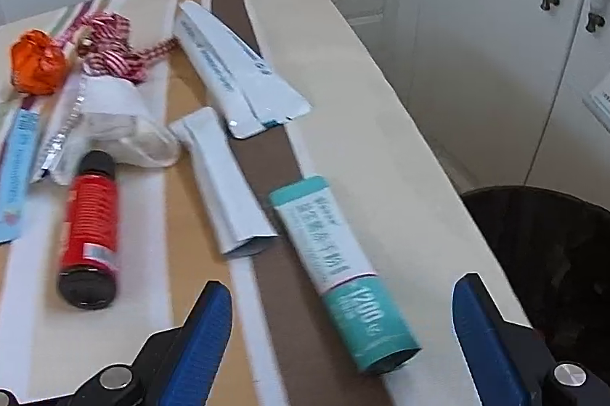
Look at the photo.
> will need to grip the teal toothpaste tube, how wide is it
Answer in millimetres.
I'd estimate 20 mm.
